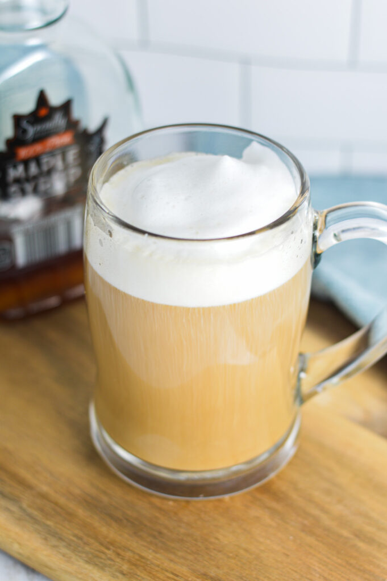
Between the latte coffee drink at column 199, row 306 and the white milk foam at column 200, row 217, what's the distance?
3.1 centimetres
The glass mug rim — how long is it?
8.0 centimetres
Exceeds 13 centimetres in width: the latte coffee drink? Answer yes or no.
no
